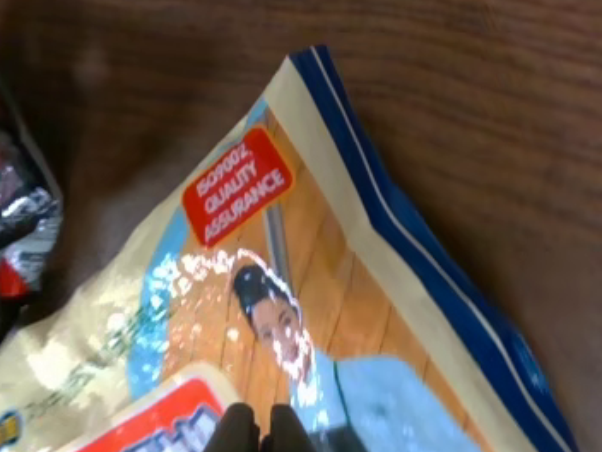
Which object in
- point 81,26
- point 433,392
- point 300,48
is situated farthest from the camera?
point 81,26

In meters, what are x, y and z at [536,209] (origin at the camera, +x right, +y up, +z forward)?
(0.058, 0.004, 0.144)

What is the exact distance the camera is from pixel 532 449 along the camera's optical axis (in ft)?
0.41

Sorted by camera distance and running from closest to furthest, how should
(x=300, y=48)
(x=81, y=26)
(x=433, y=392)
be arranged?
(x=433, y=392), (x=300, y=48), (x=81, y=26)

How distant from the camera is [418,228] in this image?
5.51 inches

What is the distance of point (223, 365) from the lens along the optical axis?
146mm

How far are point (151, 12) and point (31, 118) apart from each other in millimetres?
63

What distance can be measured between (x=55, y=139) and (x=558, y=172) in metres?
0.16

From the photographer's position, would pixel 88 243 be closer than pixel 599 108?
No

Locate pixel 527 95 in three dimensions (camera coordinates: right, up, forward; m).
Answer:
(0.055, 0.032, 0.140)

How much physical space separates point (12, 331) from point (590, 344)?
190 millimetres

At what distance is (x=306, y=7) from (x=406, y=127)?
4.4 centimetres

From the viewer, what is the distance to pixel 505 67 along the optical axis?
0.14m

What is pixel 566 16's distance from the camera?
0.14 meters

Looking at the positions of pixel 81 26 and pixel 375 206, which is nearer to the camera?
pixel 375 206

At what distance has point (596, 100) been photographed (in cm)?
13.6

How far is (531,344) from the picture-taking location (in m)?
0.15

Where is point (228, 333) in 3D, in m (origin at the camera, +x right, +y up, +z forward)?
(-0.019, -0.028, 0.143)

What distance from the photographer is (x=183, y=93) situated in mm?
173

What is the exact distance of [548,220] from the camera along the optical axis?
14.3 centimetres

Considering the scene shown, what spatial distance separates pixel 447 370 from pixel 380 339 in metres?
0.02

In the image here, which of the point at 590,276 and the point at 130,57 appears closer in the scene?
the point at 590,276
